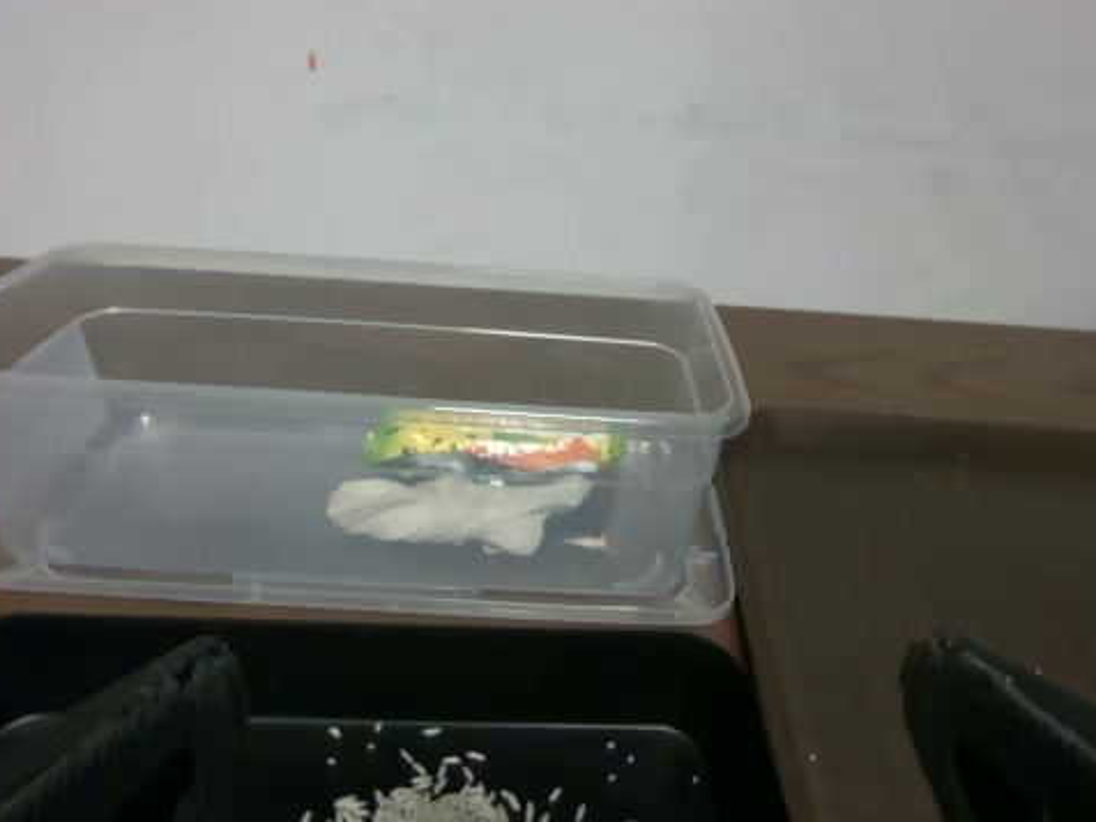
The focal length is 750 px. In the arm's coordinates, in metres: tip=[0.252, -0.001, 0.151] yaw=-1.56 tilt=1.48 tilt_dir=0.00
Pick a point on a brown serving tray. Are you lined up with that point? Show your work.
Brown serving tray: at (1067, 544)
Going straight down, the gripper lands: below the image
Offset right in the image ≈ 0.266 m
Offset up in the image ≈ 0.222 m
Image right, in the arm's axes = (cos(yaw), sin(yaw)) = (cos(-1.56), sin(-1.56)) = (0.011, -1.000)
Image up, in the arm's axes = (-sin(yaw), cos(yaw)) = (1.000, 0.011)
Move = offset right · image right + offset up · image up = 0.266 · (0.011, -1.000) + 0.222 · (1.000, 0.011) = (0.225, -0.264) m
Goal = tip + move = (0.252, -0.001) + (0.225, -0.264) = (0.477, -0.265) m
Distance to move = √(0.225² + (-0.264)²) = 0.347 m
Lined up (within 0.02 m)? 0.347 ≥ 0.02, so no
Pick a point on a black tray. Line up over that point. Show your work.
Black tray: at (581, 708)
Going straight down, the gripper lands: below the image
Offset right in the image ≈ 0.018 m
Offset up in the image ≈ 0.112 m
Image right, in the arm's axes = (cos(yaw), sin(yaw)) = (cos(-1.56), sin(-1.56)) = (0.011, -1.000)
Image up, in the arm's axes = (-sin(yaw), cos(yaw)) = (1.000, 0.011)
Move = offset right · image right + offset up · image up = 0.018 · (0.011, -1.000) + 0.112 · (1.000, 0.011) = (0.112, -0.017) m
Goal = tip + move = (0.252, -0.001) + (0.112, -0.017) = (0.364, -0.018) m
Distance to move = √(0.112² + (-0.017)²) = 0.113 m
Lined up before moving (within 0.02 m)? 0.113 ≥ 0.02, so no
